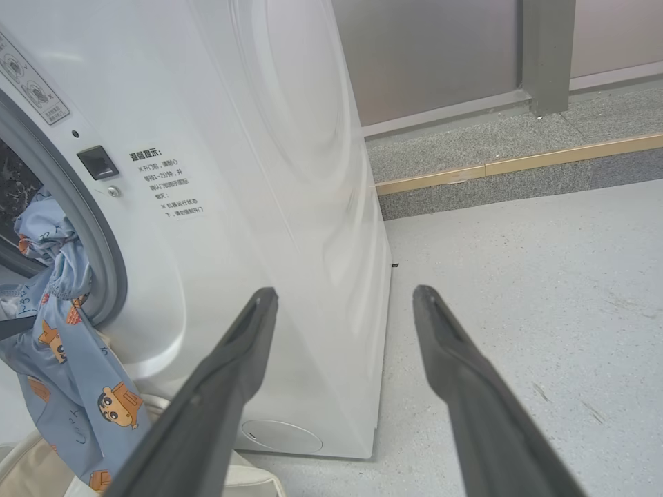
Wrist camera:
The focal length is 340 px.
ok so point <137, 174> and point <320, 350>, which one is further away from the camera in this shot
Answer in JSON.
=> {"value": "point <320, 350>"}
From the camera, how far is point <494, 333> in meters? Answer in JSON.
=> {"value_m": 0.582}
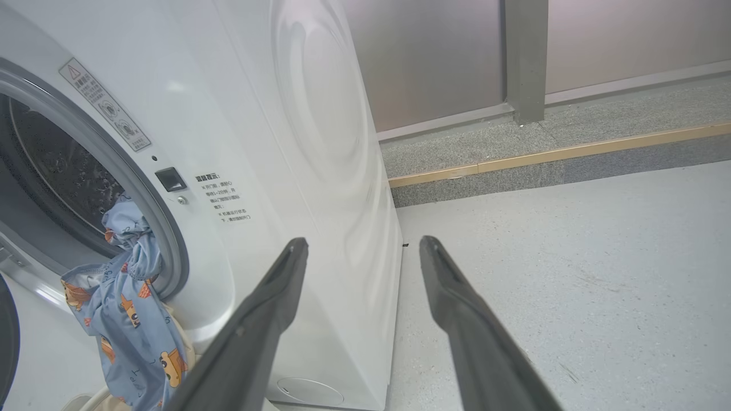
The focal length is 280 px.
ok so point <236, 278> and point <276, 232>, which one is further away from the camera in this shot
Answer in JSON.
=> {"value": "point <236, 278>"}
From the camera, how far is point <449, 226> in meters? Answer in JSON.
=> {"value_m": 0.828}
